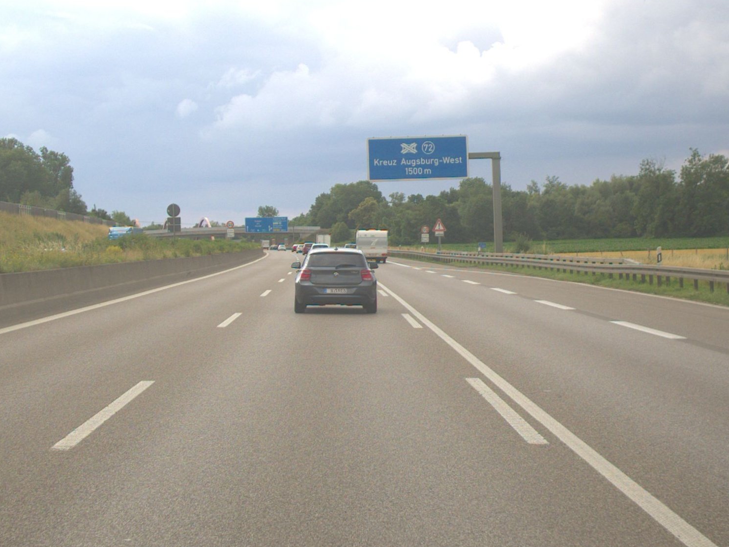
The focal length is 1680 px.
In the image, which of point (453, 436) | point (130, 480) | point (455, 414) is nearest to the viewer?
point (130, 480)

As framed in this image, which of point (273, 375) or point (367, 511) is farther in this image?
point (273, 375)

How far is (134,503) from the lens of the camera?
32.3ft

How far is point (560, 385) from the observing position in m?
17.9

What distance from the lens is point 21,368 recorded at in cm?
1986

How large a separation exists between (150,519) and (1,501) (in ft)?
3.65

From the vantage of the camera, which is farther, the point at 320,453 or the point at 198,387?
the point at 198,387

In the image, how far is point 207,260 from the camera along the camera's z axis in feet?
256

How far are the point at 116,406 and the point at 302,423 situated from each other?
2.23 metres

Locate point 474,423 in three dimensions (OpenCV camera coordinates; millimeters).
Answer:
(926, 1248, 14159)

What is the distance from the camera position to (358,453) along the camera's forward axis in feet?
40.2

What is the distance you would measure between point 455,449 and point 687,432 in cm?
232

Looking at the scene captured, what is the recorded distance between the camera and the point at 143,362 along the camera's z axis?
21003mm

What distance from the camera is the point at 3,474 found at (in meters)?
11.0

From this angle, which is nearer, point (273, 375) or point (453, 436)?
point (453, 436)

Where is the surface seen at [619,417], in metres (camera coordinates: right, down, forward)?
(2.23, 1.25, 14.74)

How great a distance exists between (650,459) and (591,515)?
2.59 metres

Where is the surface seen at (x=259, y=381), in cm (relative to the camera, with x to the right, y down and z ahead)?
(-114, 117, 1825)

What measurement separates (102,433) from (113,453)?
135cm

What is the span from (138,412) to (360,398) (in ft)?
8.00

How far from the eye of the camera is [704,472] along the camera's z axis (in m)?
11.3

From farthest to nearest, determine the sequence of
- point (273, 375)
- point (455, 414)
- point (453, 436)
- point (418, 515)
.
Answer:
point (273, 375)
point (455, 414)
point (453, 436)
point (418, 515)

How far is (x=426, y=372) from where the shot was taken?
64.0 ft
